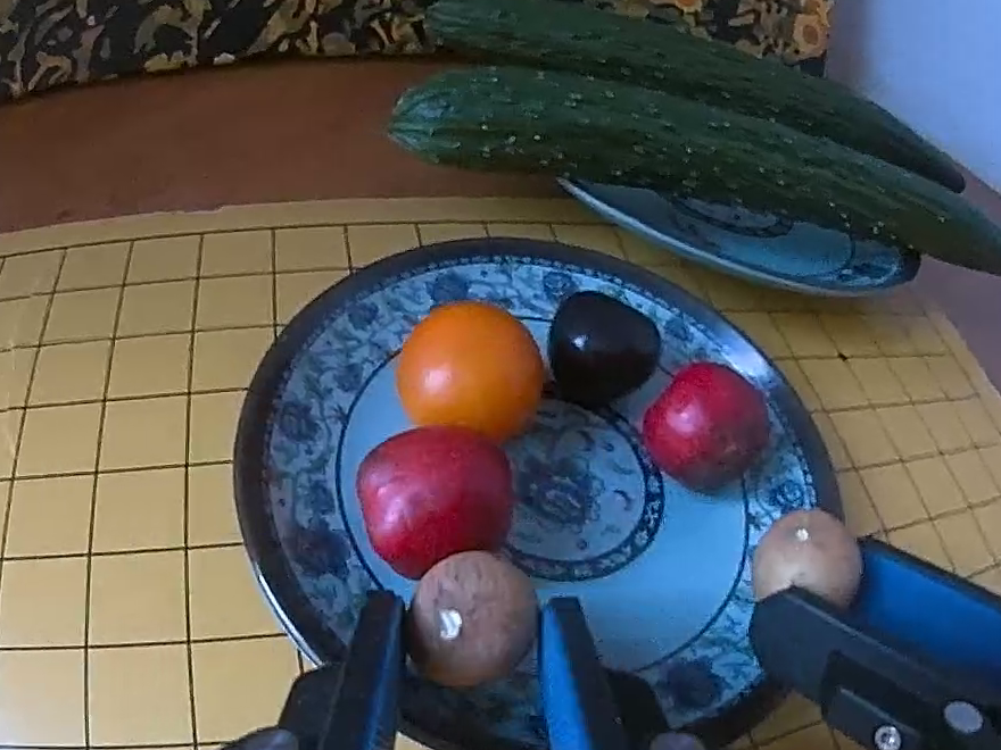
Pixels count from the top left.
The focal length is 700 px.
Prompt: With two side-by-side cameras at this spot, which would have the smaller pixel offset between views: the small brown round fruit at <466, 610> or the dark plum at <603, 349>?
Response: The dark plum.

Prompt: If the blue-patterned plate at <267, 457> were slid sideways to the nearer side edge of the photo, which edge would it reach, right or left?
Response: Left.

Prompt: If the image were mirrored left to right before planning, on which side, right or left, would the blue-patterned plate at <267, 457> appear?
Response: Right.

